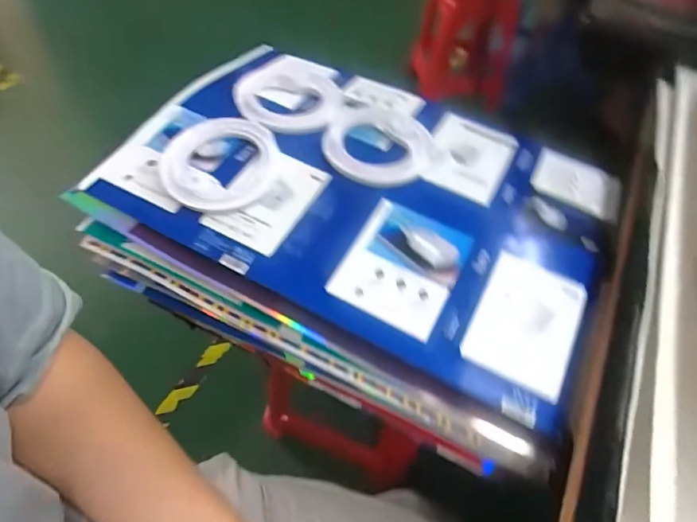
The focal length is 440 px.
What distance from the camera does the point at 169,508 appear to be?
1.048 feet

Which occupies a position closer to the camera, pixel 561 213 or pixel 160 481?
pixel 160 481

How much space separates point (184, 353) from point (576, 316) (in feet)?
3.176

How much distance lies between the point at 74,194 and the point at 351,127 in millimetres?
326

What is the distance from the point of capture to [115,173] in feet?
1.674

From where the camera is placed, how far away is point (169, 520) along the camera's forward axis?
0.316m

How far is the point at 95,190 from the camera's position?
1.642ft

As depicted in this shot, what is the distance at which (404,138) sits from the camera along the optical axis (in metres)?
0.548

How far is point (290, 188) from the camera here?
0.506m

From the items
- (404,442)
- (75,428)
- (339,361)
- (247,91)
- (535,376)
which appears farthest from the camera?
(404,442)

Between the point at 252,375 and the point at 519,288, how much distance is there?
83.6 centimetres

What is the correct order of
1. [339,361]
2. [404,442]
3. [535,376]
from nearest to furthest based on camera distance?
[535,376] → [339,361] → [404,442]

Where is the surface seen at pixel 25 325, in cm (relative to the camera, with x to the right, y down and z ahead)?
(-21.0, 4.2, 28.9)

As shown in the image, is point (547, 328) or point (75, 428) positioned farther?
point (547, 328)

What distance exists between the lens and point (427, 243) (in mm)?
478

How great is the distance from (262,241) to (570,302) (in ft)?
1.046

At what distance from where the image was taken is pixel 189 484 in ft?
1.085

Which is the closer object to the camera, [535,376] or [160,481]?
[160,481]

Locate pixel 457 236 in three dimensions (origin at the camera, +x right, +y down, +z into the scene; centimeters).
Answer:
(11.9, -2.7, 48.7)

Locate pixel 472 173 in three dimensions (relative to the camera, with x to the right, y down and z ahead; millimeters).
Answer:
(152, -107, 546)

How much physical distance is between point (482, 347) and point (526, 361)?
0.136 ft

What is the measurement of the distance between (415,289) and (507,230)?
14.0 centimetres

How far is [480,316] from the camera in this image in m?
0.427
